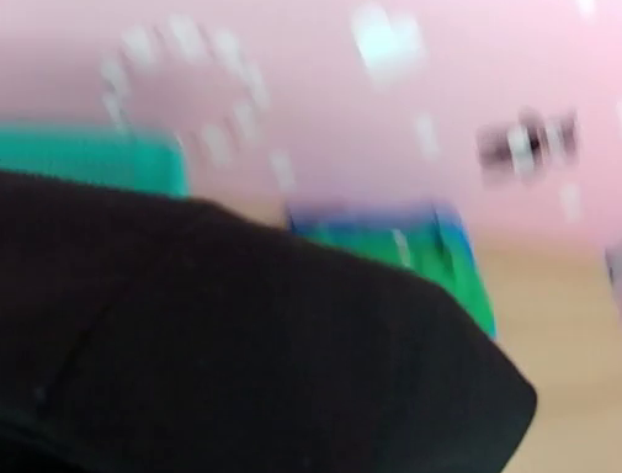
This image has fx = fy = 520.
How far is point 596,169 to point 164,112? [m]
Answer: About 0.602 metres
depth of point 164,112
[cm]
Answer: About 52.8 centimetres
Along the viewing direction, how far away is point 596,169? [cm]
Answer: About 68.0 centimetres
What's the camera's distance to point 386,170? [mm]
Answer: About 647 millimetres
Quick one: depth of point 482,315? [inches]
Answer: About 24.0 inches
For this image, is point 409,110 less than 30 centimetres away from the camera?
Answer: No
